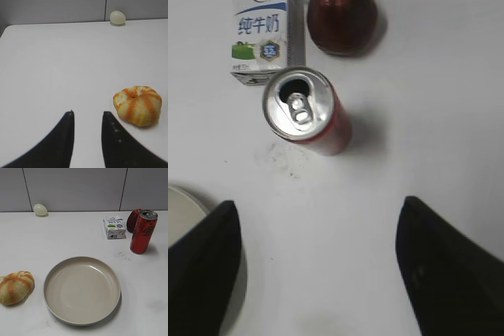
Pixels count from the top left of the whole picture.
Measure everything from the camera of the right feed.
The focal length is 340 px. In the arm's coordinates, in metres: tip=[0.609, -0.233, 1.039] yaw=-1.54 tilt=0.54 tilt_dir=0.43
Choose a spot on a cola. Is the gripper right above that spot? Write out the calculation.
Cola: at (306, 111)
Going straight down, the gripper lands at: (368, 195)
Offset right in the picture ≈ -0.032 m
Offset up in the picture ≈ 0.064 m
Picture right, in the arm's axes = (cos(yaw), sin(yaw)) = (cos(-1.54), sin(-1.54)) = (0.031, -1.000)
Picture up, in the arm's axes = (-sin(yaw), cos(yaw)) = (1.000, 0.031)
Move = offset right × picture right + offset up × picture up = -0.032 × (0.031, -1.000) + 0.064 × (1.000, 0.031) = (0.063, 0.034) m
Goal = tip + move = (0.609, -0.233) + (0.063, 0.034) = (0.672, -0.199) m
Length of the move = √(0.063² + 0.034²) = 0.072 m
Lined up (within 0.02 m)? 0.072 ≥ 0.02, so no
